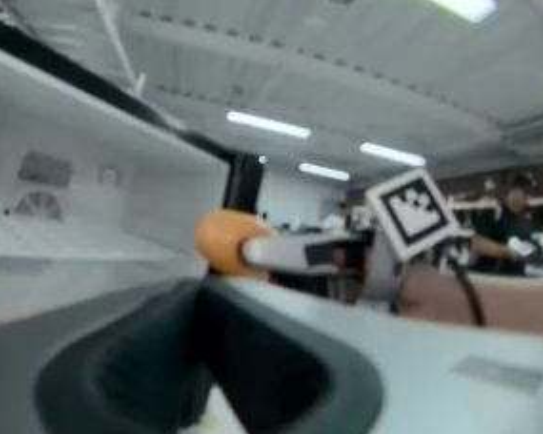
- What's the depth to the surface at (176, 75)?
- 343.4cm
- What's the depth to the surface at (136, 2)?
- 196.3cm
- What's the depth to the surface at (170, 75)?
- 345.0cm
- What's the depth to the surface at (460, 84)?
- 280.8cm
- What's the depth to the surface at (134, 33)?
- 221.4cm
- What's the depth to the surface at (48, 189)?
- 35.4cm
